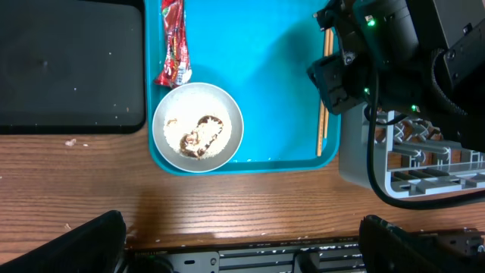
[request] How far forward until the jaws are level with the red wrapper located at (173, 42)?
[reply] 268 mm
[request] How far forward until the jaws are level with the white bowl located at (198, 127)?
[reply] 247 mm
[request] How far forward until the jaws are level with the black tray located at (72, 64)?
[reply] 264 mm
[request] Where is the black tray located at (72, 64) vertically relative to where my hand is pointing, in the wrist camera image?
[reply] 16 mm up
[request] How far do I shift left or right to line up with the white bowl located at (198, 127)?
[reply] 63 mm left
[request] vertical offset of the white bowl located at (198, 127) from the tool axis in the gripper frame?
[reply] 68 mm down
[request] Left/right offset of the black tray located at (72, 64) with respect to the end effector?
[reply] 229 mm left
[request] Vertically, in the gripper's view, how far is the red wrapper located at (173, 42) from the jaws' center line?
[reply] 43 mm up
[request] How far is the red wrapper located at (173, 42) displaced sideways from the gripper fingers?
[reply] 90 mm left
